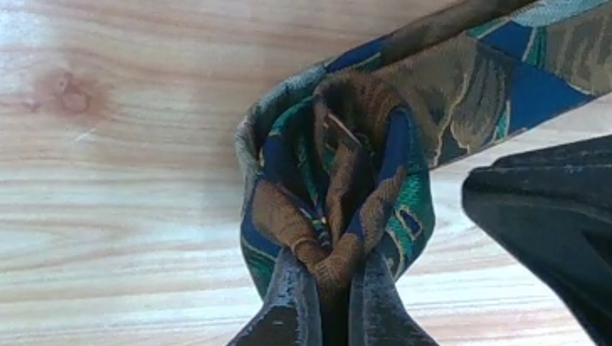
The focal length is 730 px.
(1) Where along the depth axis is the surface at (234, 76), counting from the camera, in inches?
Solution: 6.9
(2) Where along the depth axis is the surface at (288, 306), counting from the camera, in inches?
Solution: 4.3
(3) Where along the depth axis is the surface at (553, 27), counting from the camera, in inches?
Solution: 6.9
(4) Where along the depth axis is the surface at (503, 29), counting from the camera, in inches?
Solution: 6.9
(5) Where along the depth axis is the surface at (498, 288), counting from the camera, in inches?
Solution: 8.7
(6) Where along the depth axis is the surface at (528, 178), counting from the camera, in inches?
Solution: 5.3
